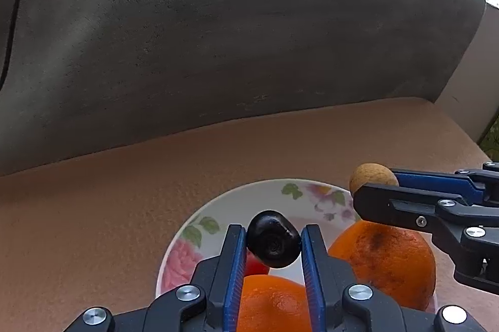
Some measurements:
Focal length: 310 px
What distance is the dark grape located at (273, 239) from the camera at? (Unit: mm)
118 mm
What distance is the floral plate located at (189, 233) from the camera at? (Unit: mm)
188 mm
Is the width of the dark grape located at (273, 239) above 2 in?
no
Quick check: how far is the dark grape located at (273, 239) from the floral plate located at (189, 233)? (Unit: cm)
9.0 cm
